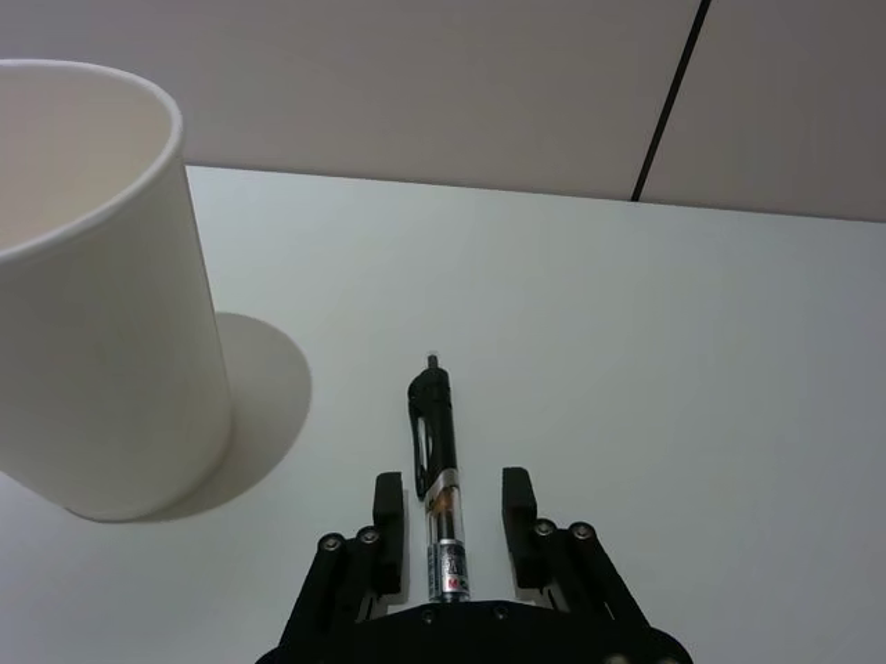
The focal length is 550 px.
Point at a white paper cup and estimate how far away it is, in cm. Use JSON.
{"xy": [83, 306], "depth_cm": 11.3}
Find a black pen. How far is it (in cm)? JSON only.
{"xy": [439, 443], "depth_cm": 19.9}
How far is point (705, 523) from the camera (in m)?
0.201
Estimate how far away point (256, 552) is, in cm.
18.7
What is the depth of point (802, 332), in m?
0.267
